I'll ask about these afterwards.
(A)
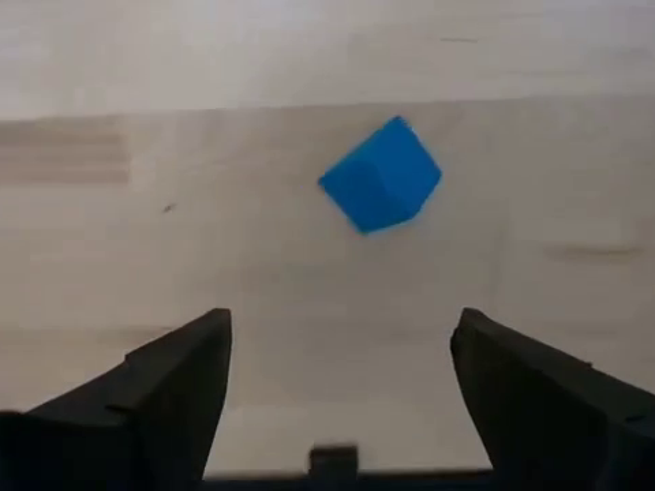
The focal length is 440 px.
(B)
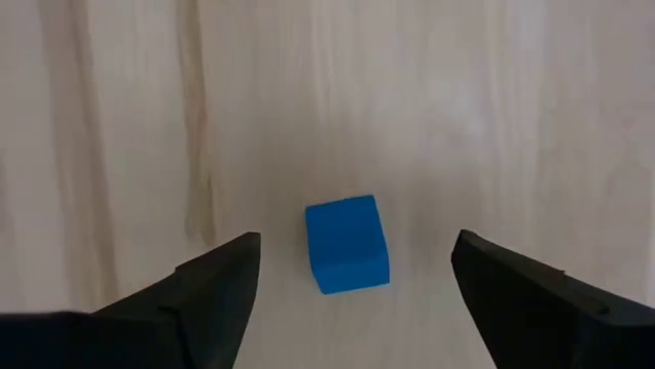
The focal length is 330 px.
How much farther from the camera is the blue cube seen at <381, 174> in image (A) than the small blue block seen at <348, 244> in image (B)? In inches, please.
1.7 in

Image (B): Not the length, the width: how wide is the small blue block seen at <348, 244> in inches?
1.2 in

